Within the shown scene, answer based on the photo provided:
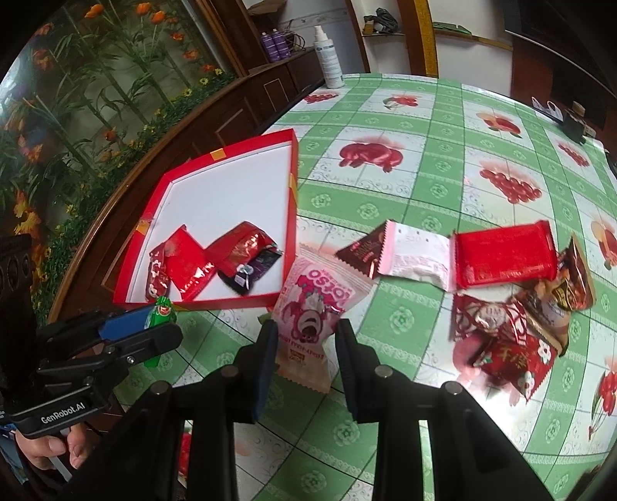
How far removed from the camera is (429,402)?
64 millimetres

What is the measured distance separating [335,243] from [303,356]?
0.462 ft

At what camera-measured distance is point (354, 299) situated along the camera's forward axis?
0.113 meters

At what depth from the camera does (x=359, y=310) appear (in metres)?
0.193

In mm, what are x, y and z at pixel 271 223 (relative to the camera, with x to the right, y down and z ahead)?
(-37, -48, 263)

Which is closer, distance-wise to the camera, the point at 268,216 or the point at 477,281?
the point at 477,281

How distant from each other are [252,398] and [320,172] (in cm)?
28.3

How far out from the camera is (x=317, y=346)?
0.110 metres

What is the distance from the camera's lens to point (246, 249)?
22.3 centimetres

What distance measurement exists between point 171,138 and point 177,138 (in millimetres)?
38

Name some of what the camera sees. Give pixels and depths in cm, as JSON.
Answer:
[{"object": "pink Lotso snack packet", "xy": [316, 304], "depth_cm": 11.4}, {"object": "wooden cabinet", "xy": [216, 115], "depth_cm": 92.5}, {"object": "box", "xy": [292, 185], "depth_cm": 25.6}]

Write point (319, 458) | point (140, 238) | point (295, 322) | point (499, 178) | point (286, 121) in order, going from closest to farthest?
point (295, 322) → point (319, 458) → point (499, 178) → point (140, 238) → point (286, 121)

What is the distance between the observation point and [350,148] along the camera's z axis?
0.302m

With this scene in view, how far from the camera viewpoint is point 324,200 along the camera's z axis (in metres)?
0.266

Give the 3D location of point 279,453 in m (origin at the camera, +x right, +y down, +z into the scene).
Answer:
(-0.021, 0.154, 0.149)

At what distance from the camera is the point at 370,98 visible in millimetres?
376

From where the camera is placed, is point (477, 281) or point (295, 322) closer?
point (295, 322)

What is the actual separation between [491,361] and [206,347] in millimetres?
255
